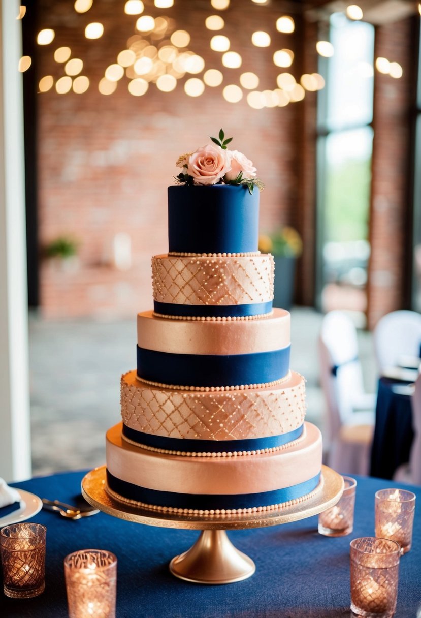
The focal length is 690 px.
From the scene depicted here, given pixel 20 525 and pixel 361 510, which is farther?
pixel 361 510

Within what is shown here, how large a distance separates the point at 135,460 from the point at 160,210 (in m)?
10.5

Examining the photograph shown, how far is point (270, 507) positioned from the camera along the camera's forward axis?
60.3 inches

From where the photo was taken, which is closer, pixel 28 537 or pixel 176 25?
pixel 28 537

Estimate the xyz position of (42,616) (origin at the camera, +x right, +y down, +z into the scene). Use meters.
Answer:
(-0.33, 0.61, 1.37)

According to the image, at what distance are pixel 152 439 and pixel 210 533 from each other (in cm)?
26

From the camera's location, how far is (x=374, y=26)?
9.79 meters

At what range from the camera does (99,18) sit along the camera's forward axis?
10883mm

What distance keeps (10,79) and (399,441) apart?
2.47 metres

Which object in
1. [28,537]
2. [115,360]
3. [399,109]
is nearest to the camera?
[28,537]

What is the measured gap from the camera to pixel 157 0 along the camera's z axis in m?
2.78

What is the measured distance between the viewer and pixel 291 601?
1.44 metres

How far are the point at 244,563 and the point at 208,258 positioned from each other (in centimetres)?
70

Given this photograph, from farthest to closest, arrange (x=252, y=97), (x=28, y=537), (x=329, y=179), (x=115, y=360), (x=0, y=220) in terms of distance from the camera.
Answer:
(x=329, y=179) > (x=115, y=360) > (x=252, y=97) > (x=0, y=220) > (x=28, y=537)

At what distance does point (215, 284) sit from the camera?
1573 millimetres

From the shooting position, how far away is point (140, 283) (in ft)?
39.0

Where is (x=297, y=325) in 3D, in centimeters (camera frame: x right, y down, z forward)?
(135, 25, 1073)

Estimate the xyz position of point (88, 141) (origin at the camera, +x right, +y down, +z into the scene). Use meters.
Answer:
(-1.98, -2.70, 11.18)

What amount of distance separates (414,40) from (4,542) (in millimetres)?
9544

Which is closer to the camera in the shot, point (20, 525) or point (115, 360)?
point (20, 525)

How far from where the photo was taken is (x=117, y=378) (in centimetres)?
735

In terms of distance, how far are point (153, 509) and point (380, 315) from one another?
911 cm

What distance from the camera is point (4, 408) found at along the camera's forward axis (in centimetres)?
317
